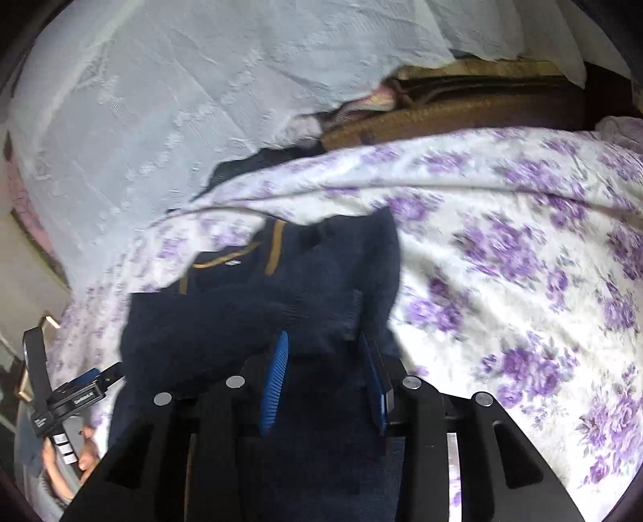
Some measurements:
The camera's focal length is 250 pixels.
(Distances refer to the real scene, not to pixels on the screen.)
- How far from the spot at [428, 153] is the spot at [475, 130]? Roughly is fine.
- 9 centimeters
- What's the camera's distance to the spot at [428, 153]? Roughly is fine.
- 22 centimeters
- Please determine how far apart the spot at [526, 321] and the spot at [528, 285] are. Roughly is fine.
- 3 centimeters
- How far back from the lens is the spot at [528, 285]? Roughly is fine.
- 13 centimeters
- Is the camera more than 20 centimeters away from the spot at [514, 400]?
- No
